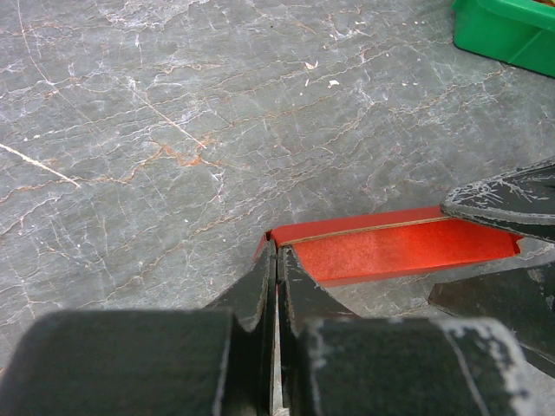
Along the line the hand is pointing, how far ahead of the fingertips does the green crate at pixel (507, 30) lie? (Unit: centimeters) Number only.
21.6

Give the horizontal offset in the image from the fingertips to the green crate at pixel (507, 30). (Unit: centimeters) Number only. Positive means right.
19.4

